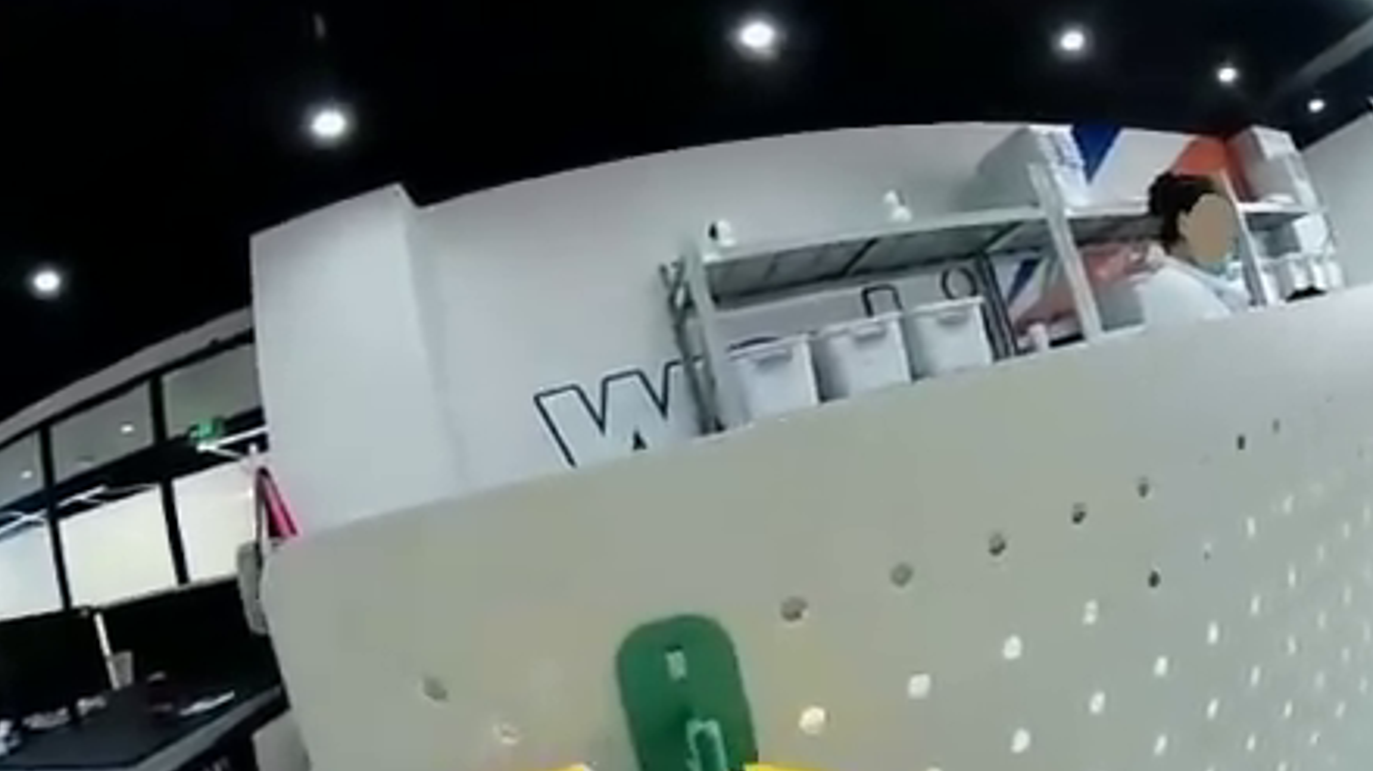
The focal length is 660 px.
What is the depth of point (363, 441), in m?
2.257
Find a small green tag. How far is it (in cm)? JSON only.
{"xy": [684, 700], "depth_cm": 13.2}
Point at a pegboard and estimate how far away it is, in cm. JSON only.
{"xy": [1128, 604], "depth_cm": 13.7}
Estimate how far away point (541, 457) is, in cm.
256.1
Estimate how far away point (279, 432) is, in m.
2.247
